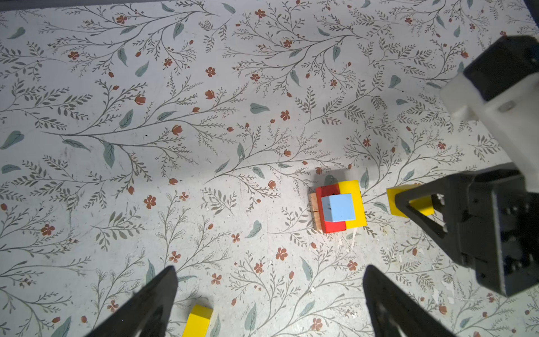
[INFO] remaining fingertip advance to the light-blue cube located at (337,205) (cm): 12.6
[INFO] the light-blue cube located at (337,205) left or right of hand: right
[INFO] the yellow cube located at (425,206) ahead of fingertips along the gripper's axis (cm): 10.5
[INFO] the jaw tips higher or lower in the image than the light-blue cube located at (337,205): lower
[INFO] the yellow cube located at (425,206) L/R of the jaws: right
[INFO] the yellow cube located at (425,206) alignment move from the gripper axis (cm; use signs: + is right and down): [17.3, 4.0]
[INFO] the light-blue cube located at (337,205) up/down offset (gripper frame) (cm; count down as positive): 5.4
